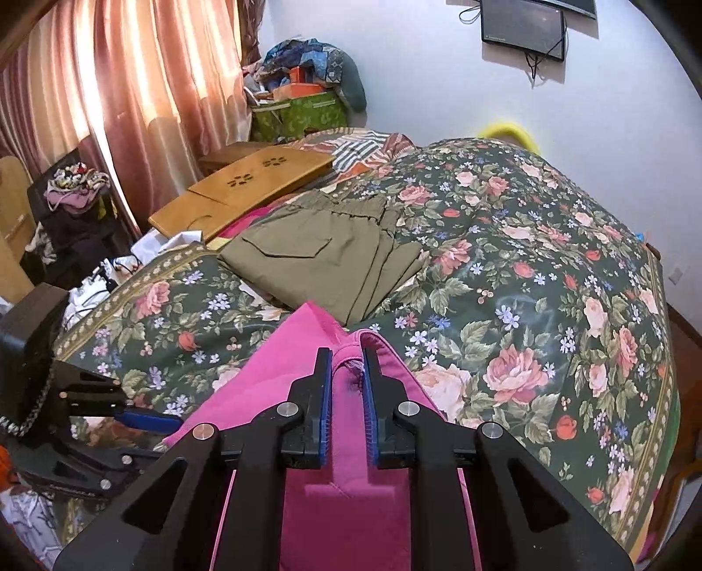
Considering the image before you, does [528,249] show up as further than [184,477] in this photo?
Yes

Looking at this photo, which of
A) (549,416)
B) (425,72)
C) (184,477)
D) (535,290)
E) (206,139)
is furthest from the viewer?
(206,139)

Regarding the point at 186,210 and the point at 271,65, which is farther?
the point at 271,65

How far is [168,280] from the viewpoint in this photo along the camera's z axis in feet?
0.974

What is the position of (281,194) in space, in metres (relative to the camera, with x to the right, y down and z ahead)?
(-0.158, -0.246, 0.645)

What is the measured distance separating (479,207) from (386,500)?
0.438m

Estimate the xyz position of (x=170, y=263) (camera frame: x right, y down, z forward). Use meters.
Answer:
(-0.242, -0.040, 0.323)

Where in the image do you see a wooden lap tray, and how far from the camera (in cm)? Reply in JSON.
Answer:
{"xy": [246, 185], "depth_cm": 66.4}

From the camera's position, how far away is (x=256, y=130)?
4.741ft

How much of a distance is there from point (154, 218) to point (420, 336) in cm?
77.5

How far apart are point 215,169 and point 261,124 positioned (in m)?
0.579

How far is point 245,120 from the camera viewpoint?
138.3 cm

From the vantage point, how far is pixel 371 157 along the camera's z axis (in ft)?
2.813

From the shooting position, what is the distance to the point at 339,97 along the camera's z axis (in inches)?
52.41

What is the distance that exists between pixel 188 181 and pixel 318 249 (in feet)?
4.805

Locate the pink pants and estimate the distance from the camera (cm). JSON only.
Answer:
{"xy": [347, 496], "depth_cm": 8.9}

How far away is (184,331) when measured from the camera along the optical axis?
25.2cm

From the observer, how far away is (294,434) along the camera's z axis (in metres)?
0.070

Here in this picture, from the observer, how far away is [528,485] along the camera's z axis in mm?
44
